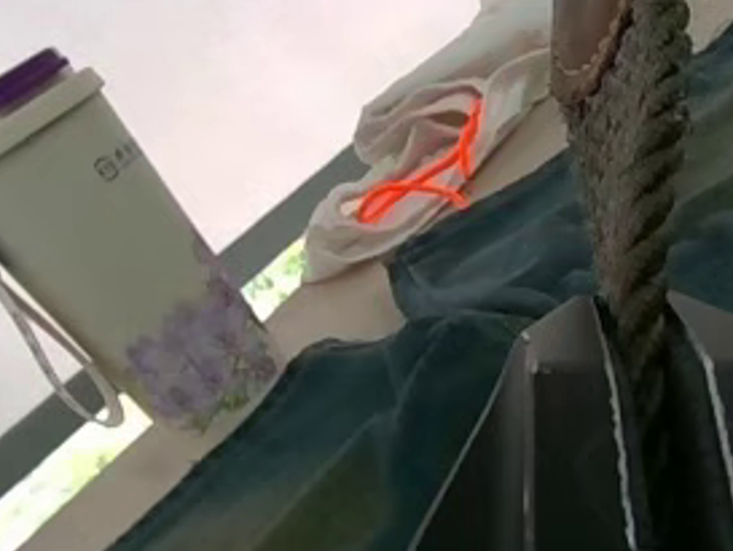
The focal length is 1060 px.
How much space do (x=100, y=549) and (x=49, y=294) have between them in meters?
0.114

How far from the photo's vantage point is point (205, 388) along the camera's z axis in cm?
48.3

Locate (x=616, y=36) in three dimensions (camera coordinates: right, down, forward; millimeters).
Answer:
(23, -22, 95)

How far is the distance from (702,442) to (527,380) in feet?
0.042

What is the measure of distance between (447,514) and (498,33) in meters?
0.644

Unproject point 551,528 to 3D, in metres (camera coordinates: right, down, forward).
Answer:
(0.011, 0.015, 0.063)

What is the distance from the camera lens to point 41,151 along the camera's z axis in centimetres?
45.9

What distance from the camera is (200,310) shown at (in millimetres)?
483

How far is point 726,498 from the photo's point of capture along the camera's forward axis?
63 mm

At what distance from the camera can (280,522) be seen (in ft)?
1.106

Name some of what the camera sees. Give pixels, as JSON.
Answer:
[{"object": "braided belt", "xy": [621, 106]}]

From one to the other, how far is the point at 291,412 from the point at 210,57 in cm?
43.9

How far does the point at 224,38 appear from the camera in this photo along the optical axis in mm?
832

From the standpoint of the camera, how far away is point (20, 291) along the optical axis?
0.476 m

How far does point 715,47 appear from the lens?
0.533 metres
